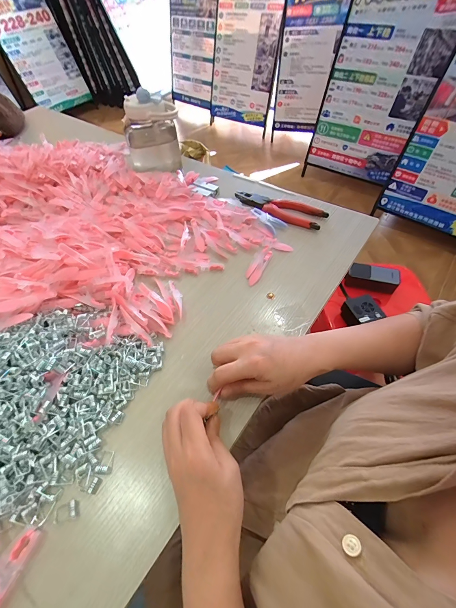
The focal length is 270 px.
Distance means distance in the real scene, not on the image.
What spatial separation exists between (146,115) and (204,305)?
42.4 centimetres

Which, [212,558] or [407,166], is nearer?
[212,558]

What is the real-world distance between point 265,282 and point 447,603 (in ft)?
1.141

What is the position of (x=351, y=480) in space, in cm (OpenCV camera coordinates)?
(9.1, 13.1, 20.3)

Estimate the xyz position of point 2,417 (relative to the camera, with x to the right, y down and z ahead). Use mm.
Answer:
(-249, 125, 302)

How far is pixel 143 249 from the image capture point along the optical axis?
1.519 feet

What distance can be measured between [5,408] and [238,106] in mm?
2792

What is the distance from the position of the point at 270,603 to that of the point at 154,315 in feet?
1.000

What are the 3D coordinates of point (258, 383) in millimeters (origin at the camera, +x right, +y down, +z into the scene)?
(34, 88, 305)

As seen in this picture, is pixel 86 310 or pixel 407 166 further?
pixel 407 166

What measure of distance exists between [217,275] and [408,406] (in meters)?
0.307

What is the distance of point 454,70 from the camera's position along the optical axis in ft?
4.542

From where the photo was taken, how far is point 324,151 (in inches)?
70.44

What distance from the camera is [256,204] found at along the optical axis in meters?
0.535

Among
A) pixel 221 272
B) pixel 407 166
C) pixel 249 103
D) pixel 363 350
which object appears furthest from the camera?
pixel 249 103

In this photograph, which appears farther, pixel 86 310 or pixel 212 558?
pixel 86 310

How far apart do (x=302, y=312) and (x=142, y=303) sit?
9.13 inches

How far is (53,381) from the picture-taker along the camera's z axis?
0.336 m

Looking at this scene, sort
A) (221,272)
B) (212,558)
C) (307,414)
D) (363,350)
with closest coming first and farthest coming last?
(212,558)
(363,350)
(307,414)
(221,272)

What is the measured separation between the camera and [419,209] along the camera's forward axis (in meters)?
1.480

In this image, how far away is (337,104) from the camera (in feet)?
5.637

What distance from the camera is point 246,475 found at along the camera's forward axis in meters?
0.362

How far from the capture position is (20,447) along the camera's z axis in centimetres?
29.6
